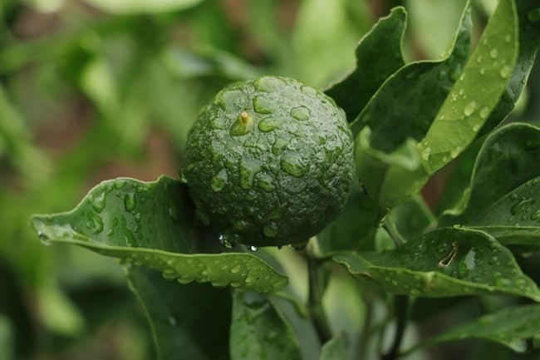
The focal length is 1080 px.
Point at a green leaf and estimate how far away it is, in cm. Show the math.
Position in the image: (155, 234)
Edge pixels: (33, 216), (285, 278)
Span in pixels = √((285 - 33)² + (278 - 216)²) = 260 px
True span ≈ 5.5 cm
Distance from the camera = focal length × true span / span in pixels = 1080 × 5.5 / 260 = 22.8 cm
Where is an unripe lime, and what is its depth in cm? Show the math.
Position in the image: (269, 162)
Edge pixels: (206, 222), (332, 101)
Span in pixels = √((332 - 206)² + (222 - 101)²) = 175 px
True span ≈ 3.8 cm
Distance from the camera = focal length × true span / span in pixels = 1080 × 3.8 / 175 = 23.5 cm
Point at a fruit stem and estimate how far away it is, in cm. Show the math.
Position in the image: (317, 294)
Edge pixels: (311, 239), (322, 343)
Span in pixels = √((322 - 311)² + (343 - 239)²) = 105 px
True span ≈ 2.8 cm
Distance from the camera = focal length × true span / span in pixels = 1080 × 2.8 / 105 = 28.8 cm
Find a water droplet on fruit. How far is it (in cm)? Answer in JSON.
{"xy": [248, 171], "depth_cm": 22.9}
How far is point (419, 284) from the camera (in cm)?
22.3
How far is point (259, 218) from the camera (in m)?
0.234
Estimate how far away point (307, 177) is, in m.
0.232
